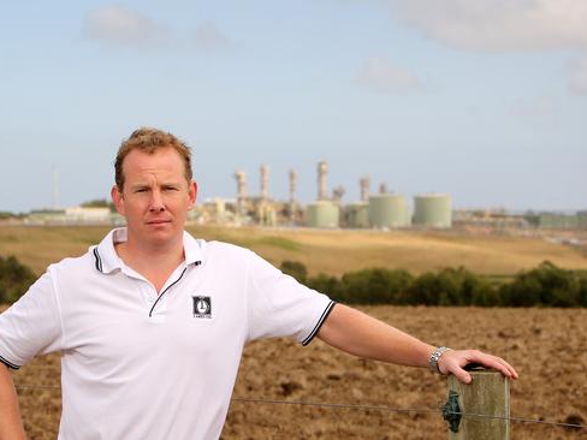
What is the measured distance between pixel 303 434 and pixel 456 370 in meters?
8.12

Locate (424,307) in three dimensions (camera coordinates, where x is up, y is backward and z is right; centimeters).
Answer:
(-324, -3926, 484)

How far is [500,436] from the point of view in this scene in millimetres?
4054

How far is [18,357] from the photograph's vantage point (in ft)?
12.9

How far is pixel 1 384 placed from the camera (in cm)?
392

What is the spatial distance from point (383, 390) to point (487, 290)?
26272mm

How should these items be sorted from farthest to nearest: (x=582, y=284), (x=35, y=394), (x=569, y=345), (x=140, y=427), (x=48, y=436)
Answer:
(x=582, y=284) > (x=569, y=345) > (x=35, y=394) > (x=48, y=436) > (x=140, y=427)

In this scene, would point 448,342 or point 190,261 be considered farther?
point 448,342

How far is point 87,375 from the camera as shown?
3.78 metres

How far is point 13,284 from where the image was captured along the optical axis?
57702 millimetres

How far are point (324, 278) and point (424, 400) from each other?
3229 cm

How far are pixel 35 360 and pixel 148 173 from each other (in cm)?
1673

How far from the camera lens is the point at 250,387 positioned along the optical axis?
1629cm

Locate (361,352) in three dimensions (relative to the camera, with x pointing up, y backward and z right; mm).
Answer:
(-507, -4027, 259)

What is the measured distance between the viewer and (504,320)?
102 feet

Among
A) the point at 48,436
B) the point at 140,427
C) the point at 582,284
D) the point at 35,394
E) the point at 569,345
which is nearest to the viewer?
the point at 140,427

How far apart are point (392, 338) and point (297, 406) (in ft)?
33.8

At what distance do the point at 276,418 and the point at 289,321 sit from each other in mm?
9039

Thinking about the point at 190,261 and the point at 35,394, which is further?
the point at 35,394

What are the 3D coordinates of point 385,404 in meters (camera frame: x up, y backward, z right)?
(-2.64, -15.13, 1.32)

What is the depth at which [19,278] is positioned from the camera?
59.5 metres

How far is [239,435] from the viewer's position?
11.6 m
